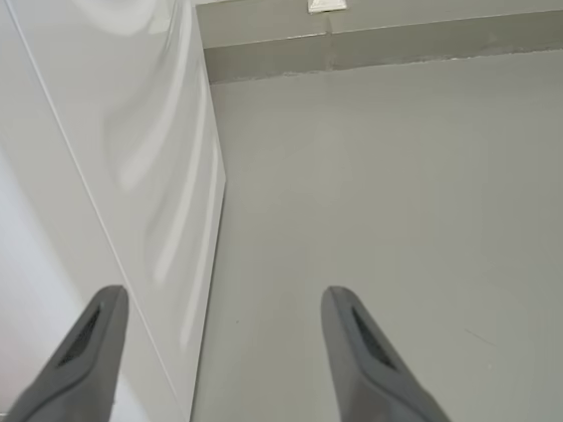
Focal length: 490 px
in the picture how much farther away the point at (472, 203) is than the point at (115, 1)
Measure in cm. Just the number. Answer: 37.7
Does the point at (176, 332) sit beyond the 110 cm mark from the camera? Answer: no
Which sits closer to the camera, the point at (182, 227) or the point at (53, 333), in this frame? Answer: point at (53, 333)
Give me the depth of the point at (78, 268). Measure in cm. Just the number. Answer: 25.3
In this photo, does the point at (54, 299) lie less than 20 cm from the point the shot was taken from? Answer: no
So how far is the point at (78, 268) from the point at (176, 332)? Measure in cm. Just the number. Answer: 20.1
